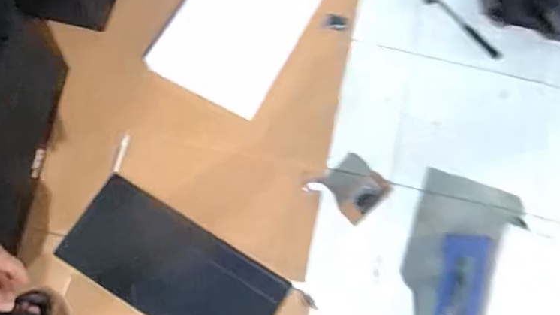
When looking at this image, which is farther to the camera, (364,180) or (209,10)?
(209,10)

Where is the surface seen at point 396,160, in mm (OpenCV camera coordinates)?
(309, 8, 1293)

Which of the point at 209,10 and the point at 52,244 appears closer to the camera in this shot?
the point at 52,244

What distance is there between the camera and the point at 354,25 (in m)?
1.381

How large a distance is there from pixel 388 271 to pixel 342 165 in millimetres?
289

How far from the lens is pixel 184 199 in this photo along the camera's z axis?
1282mm

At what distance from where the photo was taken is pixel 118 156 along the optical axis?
4.227 feet

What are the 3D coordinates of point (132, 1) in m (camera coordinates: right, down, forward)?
(-0.454, -0.483, 1.540)

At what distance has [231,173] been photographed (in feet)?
4.205

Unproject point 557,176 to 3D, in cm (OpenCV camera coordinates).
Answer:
(73.9, 5.1, 127.6)

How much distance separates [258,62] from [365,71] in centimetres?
29.9

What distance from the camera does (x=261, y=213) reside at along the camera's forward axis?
1.247 metres

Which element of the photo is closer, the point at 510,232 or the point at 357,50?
the point at 510,232

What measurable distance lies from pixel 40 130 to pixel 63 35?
37.8 centimetres

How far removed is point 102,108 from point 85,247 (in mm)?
345

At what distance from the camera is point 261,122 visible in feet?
4.276

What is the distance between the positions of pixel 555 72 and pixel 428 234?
59.0cm

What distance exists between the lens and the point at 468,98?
52.08 inches

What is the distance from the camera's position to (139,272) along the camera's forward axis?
1.238 metres

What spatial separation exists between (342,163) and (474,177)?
13.81 inches

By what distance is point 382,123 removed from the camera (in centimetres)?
132.8
